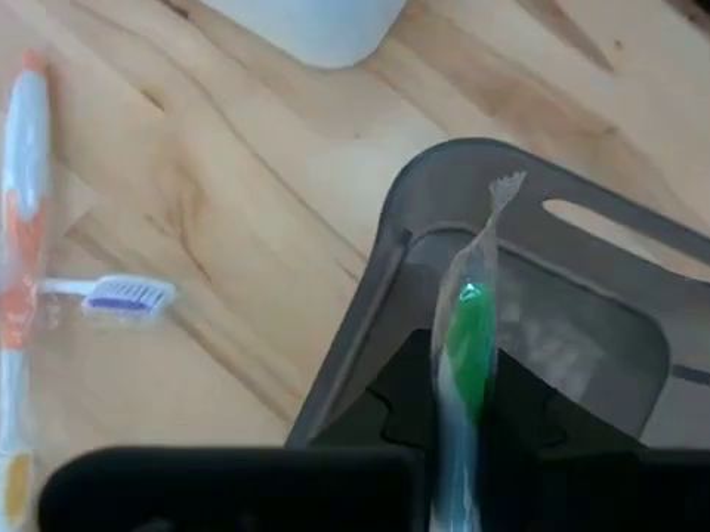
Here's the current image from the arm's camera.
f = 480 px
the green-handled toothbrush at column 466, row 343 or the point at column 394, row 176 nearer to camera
The green-handled toothbrush at column 466, row 343 is closest.

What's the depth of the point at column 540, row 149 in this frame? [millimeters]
Roughly 192 mm.

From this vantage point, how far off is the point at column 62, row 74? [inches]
I'd say 8.3 in.

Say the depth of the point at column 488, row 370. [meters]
0.080 m, roughly.

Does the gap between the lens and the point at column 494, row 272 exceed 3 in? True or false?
true

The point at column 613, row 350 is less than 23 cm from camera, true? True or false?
true

